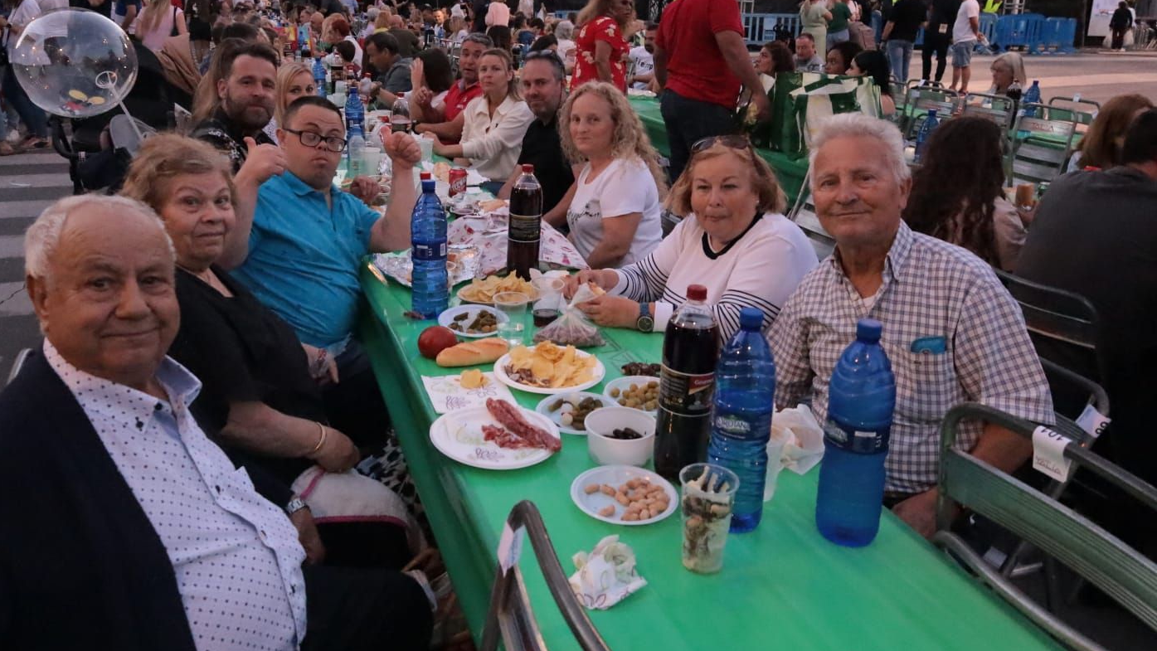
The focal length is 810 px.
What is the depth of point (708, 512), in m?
1.441
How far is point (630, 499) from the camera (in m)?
1.704
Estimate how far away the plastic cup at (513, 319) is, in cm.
270.2
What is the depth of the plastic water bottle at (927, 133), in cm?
584.4
